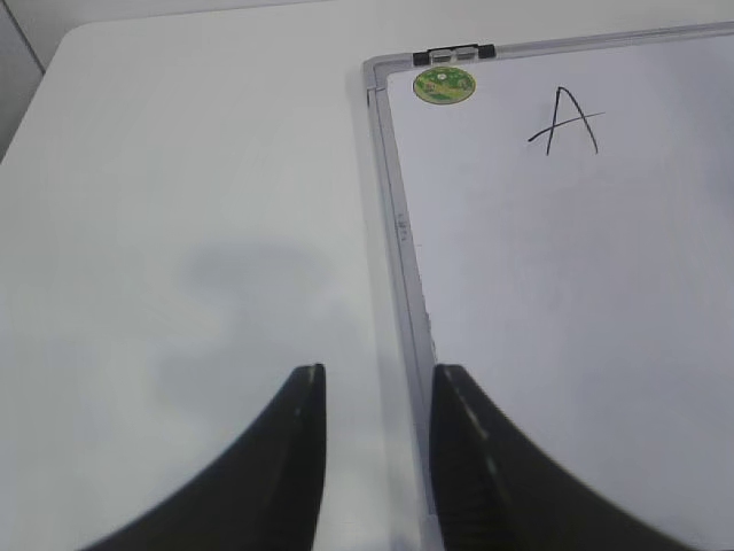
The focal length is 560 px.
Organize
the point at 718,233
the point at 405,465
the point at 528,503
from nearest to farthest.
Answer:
the point at 528,503 < the point at 405,465 < the point at 718,233

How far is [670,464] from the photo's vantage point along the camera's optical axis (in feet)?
1.055

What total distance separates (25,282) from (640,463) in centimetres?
43.5

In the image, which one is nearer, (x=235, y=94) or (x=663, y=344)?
(x=663, y=344)

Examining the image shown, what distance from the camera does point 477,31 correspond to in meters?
0.600

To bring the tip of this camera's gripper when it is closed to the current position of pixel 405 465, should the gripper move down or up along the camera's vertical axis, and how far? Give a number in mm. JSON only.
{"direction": "down", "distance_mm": 86}

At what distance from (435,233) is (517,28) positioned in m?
0.297

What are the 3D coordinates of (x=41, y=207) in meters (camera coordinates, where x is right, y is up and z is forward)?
(-0.272, 0.041, 0.476)

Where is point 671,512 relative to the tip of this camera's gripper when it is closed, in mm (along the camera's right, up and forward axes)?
(161, -102, 186)

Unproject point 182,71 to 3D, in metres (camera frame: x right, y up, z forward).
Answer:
(-0.190, 0.190, 0.585)

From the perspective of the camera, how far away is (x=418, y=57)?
0.572m

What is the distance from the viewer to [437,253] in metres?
0.422

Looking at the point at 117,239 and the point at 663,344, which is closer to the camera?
the point at 663,344

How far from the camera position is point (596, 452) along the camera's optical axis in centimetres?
32.8

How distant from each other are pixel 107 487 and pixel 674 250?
406 millimetres

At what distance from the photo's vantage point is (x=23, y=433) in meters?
0.355

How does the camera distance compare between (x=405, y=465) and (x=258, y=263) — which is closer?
(x=405, y=465)

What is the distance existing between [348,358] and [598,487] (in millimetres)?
164

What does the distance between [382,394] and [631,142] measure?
12.17 inches

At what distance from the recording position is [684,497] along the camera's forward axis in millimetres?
310

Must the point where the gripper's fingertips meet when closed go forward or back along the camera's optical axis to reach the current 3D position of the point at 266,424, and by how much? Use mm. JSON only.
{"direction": "back", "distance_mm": 30}

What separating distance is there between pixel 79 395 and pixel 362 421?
18.5 centimetres

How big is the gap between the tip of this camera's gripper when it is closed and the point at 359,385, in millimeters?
247

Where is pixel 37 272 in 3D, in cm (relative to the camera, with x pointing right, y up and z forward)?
(-25.1, -1.2, 43.3)

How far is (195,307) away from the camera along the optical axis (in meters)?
0.406

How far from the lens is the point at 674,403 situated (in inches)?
13.49

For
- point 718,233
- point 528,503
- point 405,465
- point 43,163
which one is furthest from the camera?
point 43,163
